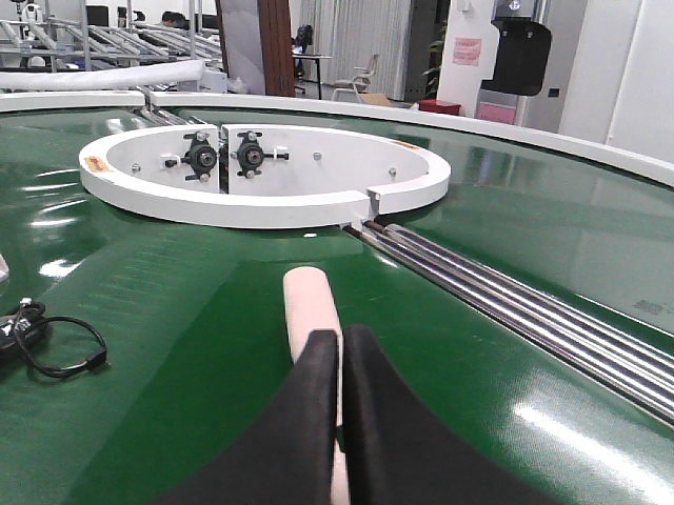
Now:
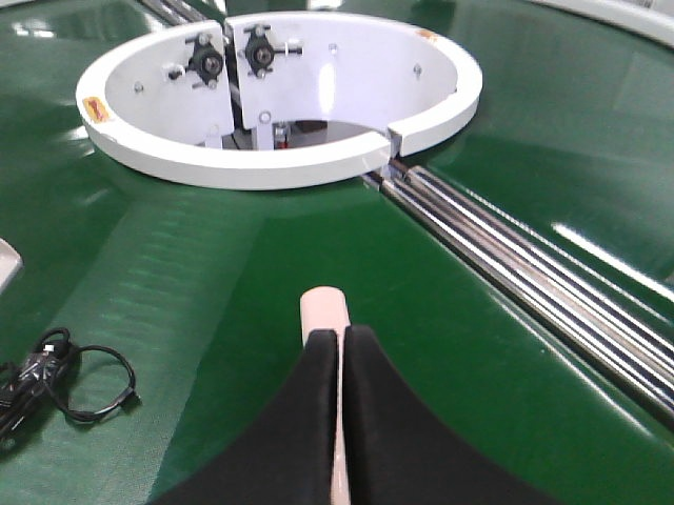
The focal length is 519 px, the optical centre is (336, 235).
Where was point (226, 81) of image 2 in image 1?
[217, 177]
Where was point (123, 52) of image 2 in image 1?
[126, 135]
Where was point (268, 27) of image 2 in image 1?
[259, 134]
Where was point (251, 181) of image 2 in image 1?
[238, 219]
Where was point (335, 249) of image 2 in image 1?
hidden
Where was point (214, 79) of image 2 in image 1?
[206, 173]
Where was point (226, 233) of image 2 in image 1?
[211, 255]
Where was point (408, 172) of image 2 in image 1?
[385, 228]
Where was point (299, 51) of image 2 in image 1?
[286, 156]
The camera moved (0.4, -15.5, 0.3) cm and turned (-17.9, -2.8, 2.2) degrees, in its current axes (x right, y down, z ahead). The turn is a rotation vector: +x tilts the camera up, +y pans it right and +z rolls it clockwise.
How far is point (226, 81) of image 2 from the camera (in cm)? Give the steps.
In image 1: (217, 177)
Lens distortion: small
Without the rotation = (217, 177) rotated by (17.9, 2.8, -2.2) degrees = (229, 7)
Disparity in y = 7 - 81 = -74 px
Pixels from centre = 7 - 235 = -228 px
Depth = (focal length * move down - pixels from centre * move ahead) / disparity = (519 * (-15.5) - (-228) * 0.3) / (-74) = (-8044.5 - (-68.4)) / (-74) = -7976.1 / (-74) = 107.8 cm
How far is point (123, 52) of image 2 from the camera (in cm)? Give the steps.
In image 1: (126, 135)
Lens distortion: small
Without the rotation = (126, 135) rotated by (17.9, 2.8, -2.2) degrees = (125, -37)
Disparity in y = -37 - 52 = -89 px
Pixels from centre = -37 - 235 = -272 px
Depth = (focal length * move down - pixels from centre * move ahead) / disparity = (519 * (-15.5) - (-272) * 0.3) / (-89) = (-8044.5 - (-81.6)) / (-89) = -7962.9 / (-89) = 89.5 cm
